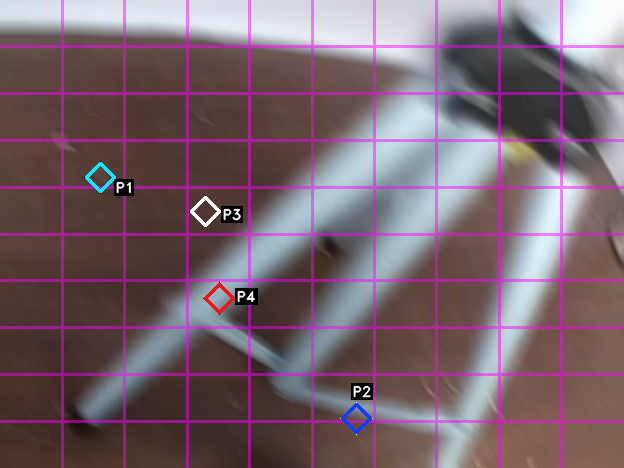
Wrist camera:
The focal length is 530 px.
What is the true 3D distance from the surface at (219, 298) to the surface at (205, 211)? 24.5 cm
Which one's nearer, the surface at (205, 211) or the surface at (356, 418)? the surface at (356, 418)
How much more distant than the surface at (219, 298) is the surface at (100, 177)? 22.0 cm
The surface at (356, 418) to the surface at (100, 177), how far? 28.9 cm
